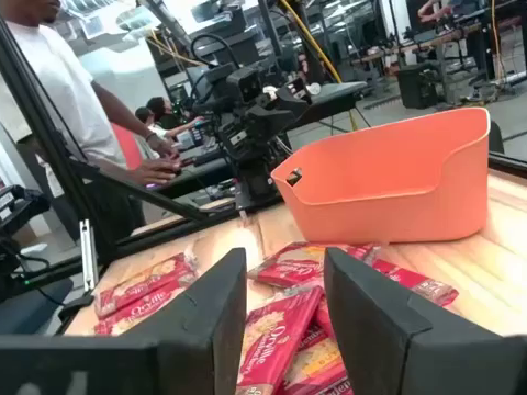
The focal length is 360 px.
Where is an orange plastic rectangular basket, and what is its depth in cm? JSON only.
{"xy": [423, 206], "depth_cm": 41.7}
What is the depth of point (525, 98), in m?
3.47
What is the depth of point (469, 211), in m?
0.41
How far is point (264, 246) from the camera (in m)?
0.58
